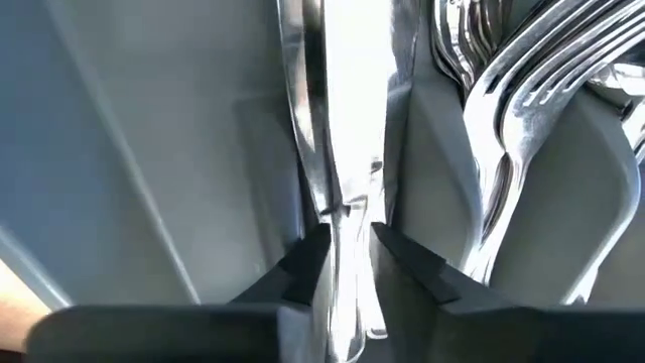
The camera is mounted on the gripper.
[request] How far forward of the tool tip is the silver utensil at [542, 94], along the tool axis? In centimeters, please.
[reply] 0.6 cm
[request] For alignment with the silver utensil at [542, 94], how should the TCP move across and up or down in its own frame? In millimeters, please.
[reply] right: 56 mm / up: 46 mm
